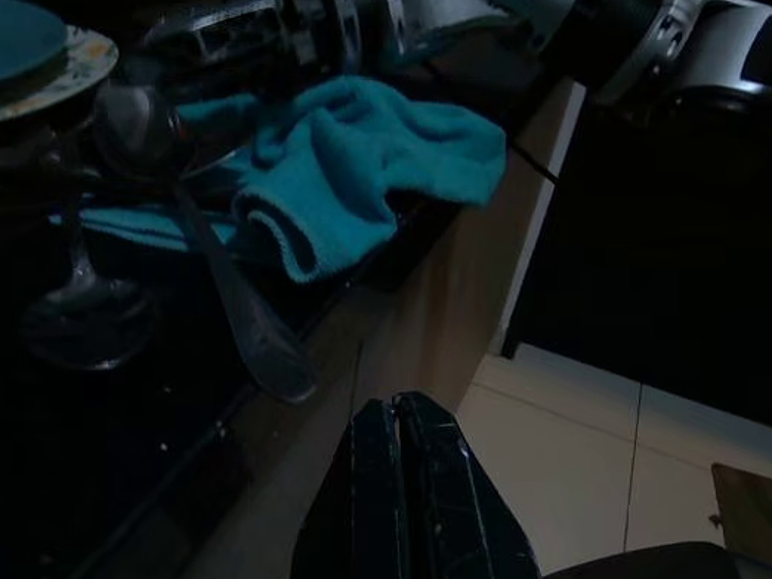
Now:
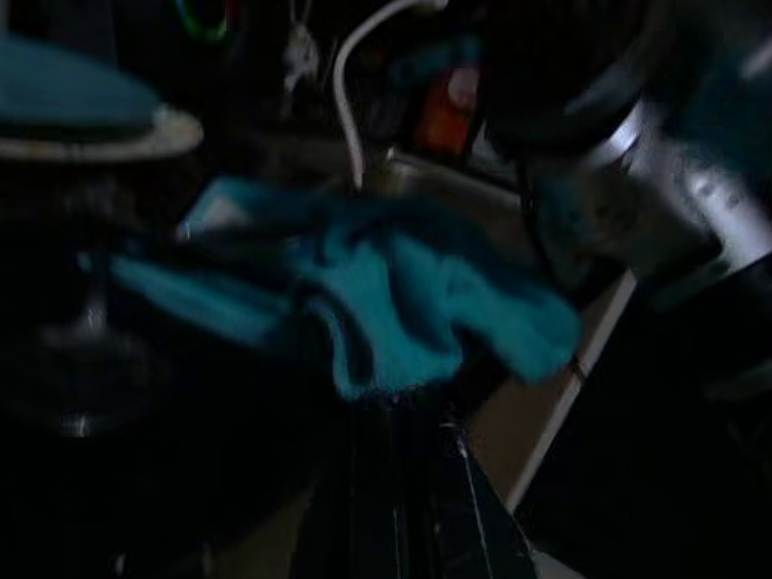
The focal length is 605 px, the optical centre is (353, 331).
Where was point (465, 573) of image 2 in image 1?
on the gripper
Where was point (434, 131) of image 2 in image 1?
out of view
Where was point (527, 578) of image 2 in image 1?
on the gripper
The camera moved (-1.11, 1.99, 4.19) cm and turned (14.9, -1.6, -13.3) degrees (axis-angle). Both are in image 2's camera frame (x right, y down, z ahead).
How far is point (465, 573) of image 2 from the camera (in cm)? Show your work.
Match in image 1: it moves with the camera, so can't triangulate
Estimated depth ≈ 6.7 cm
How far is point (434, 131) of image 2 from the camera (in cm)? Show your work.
Match in image 1: out of view, so can't triangulate
Estimated depth ≈ 98.7 cm
